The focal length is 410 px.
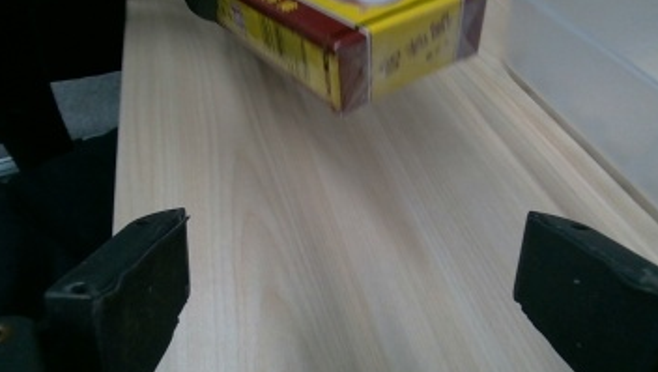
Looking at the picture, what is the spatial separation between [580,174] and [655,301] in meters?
0.145

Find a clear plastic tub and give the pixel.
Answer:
[627, 96]

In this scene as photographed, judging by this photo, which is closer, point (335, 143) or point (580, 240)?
point (580, 240)

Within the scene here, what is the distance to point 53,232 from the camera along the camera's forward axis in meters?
0.271

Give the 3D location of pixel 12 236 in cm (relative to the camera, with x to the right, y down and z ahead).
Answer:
(-19.5, 3.1, 23.9)

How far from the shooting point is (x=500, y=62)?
0.246 m

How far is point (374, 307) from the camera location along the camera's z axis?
16.0 cm

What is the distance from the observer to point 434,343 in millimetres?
149

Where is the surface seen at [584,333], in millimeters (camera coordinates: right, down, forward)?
(46, 27, 75)

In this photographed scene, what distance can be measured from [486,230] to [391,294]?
0.051 meters

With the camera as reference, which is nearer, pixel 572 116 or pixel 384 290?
pixel 384 290

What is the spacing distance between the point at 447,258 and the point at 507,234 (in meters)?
0.028

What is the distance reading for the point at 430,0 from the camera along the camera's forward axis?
13.9cm

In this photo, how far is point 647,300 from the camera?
63 millimetres

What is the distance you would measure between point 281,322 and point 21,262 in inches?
6.91

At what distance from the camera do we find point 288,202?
19.7 centimetres

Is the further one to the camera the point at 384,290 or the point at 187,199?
the point at 187,199

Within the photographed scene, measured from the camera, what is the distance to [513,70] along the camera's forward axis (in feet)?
0.757
